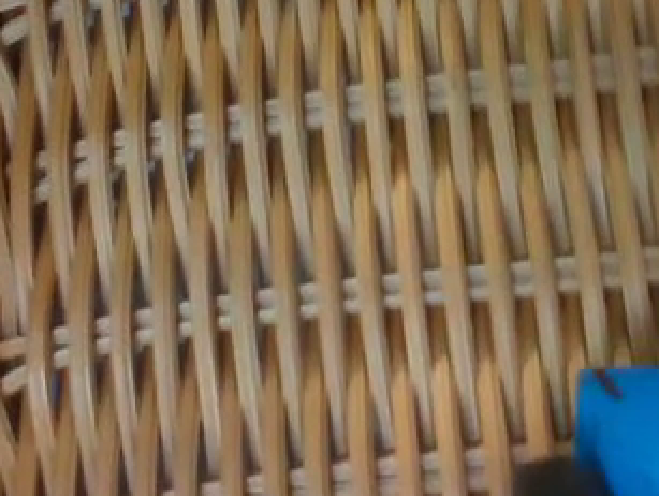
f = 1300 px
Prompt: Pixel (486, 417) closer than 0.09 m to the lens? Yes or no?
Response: no

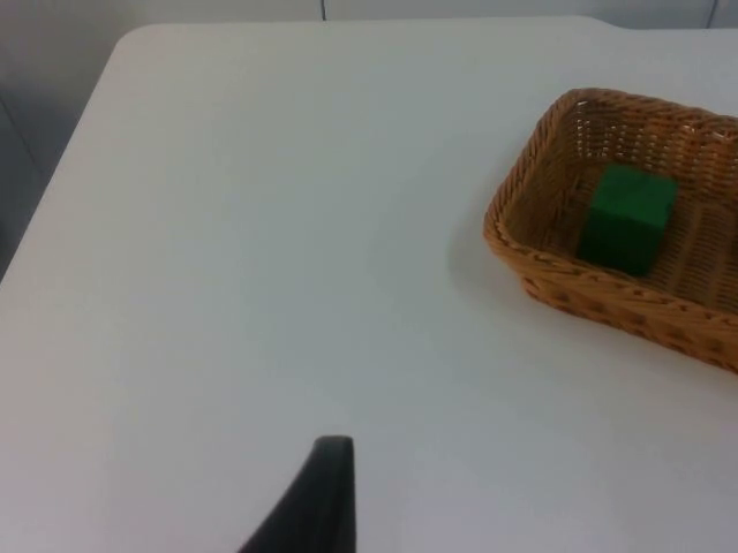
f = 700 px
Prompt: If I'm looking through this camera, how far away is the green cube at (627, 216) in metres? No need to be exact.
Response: about 0.46 m

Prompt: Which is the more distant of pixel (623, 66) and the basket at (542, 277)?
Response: pixel (623, 66)

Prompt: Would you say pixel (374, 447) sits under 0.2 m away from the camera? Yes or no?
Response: no

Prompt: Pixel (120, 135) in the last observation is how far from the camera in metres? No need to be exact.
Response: about 0.63 m

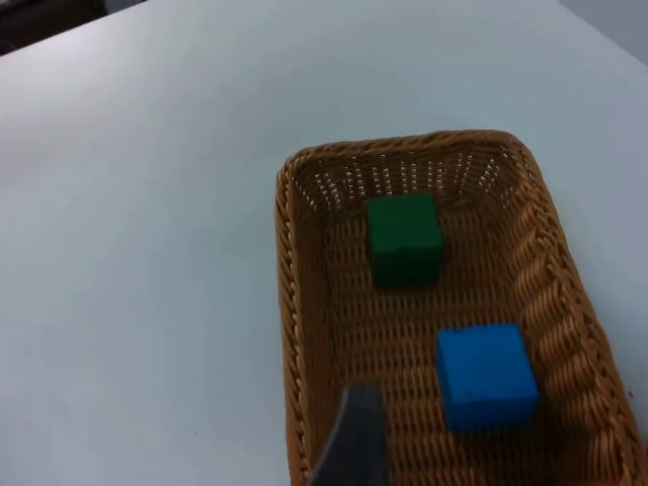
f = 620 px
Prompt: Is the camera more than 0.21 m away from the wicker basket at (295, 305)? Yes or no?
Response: yes

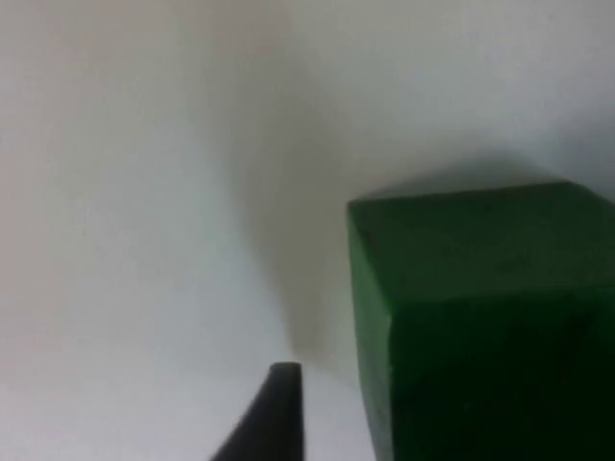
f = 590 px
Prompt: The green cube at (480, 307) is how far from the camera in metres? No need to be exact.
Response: about 0.08 m

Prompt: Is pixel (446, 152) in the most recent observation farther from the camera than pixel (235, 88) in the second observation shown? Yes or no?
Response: no

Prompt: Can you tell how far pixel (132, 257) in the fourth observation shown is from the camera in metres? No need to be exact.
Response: about 0.13 m

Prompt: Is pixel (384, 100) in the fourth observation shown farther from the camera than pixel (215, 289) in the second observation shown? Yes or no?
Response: no

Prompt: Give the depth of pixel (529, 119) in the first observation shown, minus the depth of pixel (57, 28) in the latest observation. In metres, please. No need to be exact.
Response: 0.05 m

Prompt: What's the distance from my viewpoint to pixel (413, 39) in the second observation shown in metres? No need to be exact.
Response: about 0.71 m

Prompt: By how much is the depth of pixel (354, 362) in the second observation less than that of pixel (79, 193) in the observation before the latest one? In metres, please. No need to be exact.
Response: 0.08 m

